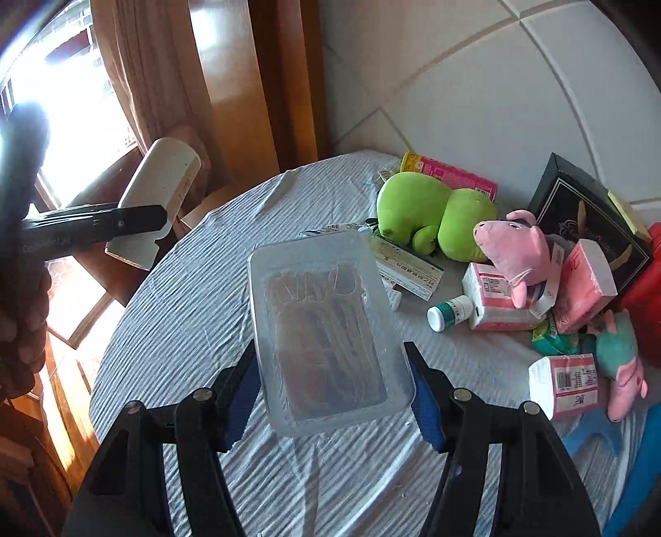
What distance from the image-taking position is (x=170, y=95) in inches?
34.22

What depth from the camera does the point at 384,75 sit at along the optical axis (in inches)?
17.37

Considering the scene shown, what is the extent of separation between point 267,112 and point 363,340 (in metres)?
0.674

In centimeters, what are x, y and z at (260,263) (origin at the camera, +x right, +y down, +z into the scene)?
(-3.4, -0.8, 12.2)

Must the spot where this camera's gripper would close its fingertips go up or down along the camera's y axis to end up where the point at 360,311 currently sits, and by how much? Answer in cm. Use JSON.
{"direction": "up", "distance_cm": 2.3}

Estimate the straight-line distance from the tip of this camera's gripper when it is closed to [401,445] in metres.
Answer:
0.209

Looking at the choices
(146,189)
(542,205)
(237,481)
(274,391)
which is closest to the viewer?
(274,391)

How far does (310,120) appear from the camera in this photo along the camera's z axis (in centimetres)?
55.6

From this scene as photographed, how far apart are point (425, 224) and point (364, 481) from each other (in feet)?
1.172

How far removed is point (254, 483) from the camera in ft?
0.724

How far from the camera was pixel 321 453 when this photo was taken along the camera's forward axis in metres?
0.244

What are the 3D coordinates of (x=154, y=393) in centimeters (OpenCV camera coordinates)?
(-26.2, 16.9, 28.6)

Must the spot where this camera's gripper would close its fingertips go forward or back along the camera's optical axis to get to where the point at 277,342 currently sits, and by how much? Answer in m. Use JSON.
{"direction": "back", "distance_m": 0.023}

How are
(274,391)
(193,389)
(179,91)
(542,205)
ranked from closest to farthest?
(274,391) < (193,389) < (542,205) < (179,91)

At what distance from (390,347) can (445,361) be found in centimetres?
24.3

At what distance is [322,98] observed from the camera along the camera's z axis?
52.5 cm

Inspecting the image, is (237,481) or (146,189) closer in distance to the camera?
(146,189)

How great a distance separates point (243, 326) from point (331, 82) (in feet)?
2.092

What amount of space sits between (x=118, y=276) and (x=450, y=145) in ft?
5.971

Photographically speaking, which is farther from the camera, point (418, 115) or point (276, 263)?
point (418, 115)

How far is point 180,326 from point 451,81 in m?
0.692

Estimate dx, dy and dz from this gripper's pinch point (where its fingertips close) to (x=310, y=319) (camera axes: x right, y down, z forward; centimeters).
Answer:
(-0.9, -2.0, -2.2)

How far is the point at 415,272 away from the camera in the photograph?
0.340 meters

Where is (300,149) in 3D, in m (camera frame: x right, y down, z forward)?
(-0.082, -0.369, 0.652)

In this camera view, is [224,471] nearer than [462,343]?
Yes

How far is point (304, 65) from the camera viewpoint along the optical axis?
0.427 metres

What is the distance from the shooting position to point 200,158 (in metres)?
0.966
